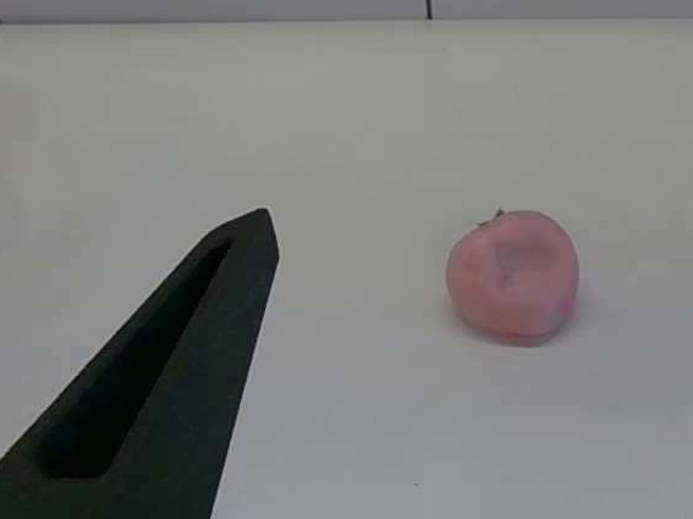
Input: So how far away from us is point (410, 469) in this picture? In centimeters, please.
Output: 31.9 centimeters
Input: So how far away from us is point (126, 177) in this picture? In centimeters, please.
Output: 54.1 centimeters
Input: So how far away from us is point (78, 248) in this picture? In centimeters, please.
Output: 48.3 centimeters
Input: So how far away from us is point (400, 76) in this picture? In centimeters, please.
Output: 61.5 centimeters
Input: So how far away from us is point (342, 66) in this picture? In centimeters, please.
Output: 64.4 centimeters
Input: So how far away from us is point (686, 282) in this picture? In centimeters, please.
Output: 37.9 centimeters
